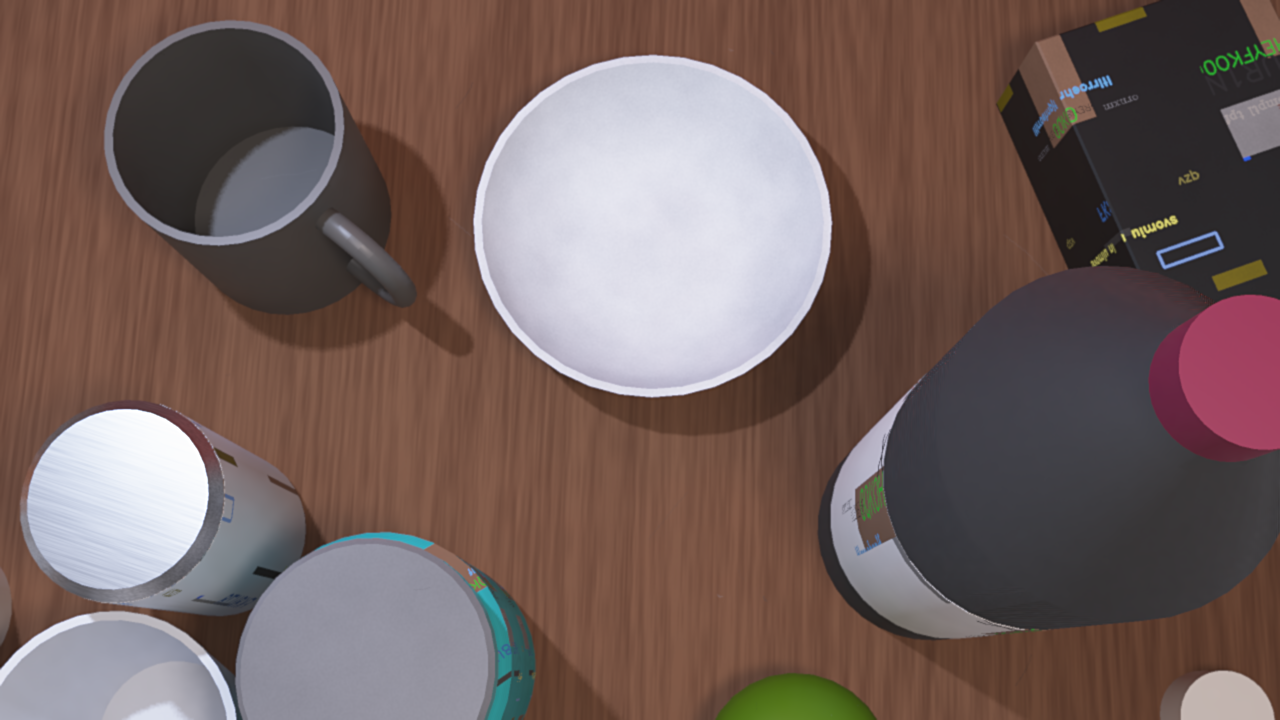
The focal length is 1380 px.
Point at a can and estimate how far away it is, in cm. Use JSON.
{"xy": [158, 512], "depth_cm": 44.5}
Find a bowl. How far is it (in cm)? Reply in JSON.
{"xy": [652, 226], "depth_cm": 58.9}
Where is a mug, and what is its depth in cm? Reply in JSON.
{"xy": [248, 163], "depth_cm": 59.5}
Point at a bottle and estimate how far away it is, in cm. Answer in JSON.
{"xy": [1068, 464], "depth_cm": 30.3}
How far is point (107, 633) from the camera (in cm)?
49.8
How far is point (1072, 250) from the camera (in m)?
0.578
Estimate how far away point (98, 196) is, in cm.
59.6
